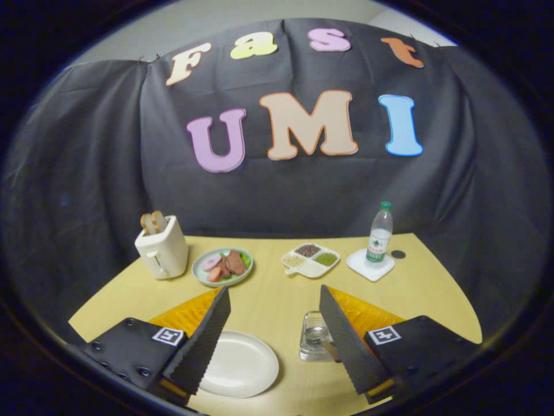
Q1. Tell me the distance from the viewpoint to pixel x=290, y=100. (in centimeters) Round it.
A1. 61 centimeters

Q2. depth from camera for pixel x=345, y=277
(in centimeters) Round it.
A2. 45 centimeters

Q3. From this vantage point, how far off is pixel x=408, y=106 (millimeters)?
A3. 500 millimeters

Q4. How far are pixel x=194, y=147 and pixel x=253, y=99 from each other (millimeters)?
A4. 349 millimeters

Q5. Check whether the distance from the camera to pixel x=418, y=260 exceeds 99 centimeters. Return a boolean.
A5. false

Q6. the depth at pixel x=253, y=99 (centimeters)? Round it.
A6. 64 centimeters

